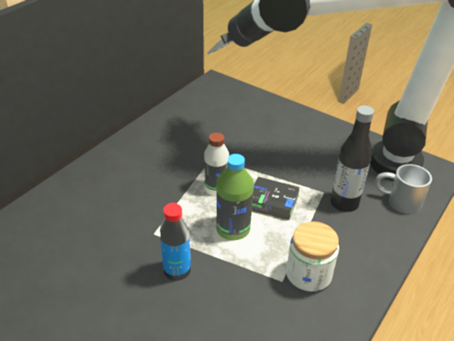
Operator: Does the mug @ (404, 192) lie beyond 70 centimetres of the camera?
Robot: yes
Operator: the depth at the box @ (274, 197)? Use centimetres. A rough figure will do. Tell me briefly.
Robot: Looking through the camera, the box @ (274, 197) is about 107 centimetres away.
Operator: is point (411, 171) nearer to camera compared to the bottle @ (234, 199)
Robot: no
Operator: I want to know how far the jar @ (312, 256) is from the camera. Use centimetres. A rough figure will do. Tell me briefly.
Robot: The jar @ (312, 256) is at a depth of 87 centimetres.
